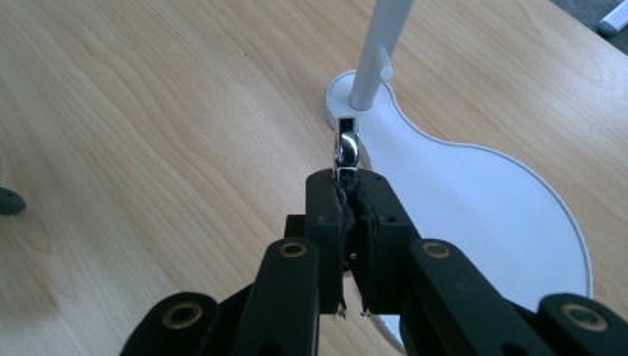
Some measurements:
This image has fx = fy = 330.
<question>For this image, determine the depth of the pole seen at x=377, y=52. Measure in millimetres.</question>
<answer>201 mm.</answer>
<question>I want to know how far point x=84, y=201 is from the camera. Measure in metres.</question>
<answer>0.250 m.</answer>
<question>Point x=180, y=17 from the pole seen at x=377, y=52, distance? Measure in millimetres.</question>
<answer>215 mm.</answer>
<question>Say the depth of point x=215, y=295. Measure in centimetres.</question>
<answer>23.2 cm.</answer>
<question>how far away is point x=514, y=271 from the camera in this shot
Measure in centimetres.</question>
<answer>23.4 cm.</answer>
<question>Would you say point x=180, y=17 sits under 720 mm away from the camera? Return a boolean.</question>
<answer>True</answer>
